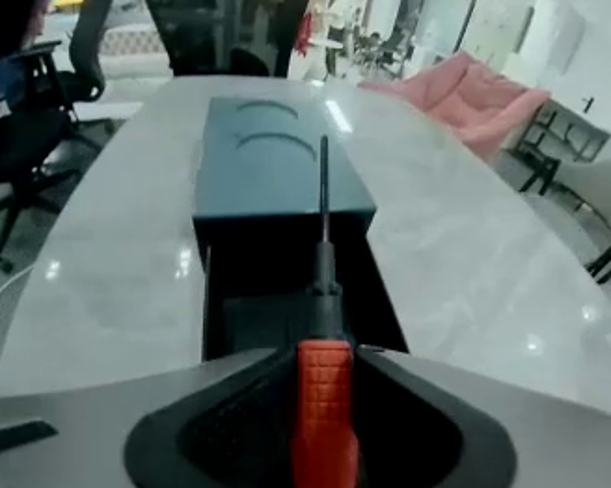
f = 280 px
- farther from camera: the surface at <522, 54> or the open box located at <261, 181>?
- My answer is the surface at <522, 54>.
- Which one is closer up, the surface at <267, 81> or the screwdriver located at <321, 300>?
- The screwdriver located at <321, 300>.
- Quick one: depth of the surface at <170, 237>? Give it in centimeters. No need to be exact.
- Maybe 27cm.
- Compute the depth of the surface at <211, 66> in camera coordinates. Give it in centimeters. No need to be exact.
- It's about 80cm away.
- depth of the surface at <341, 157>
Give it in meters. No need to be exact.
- Looks like 0.27m.
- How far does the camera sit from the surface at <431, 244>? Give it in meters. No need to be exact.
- Roughly 0.31m from the viewpoint.
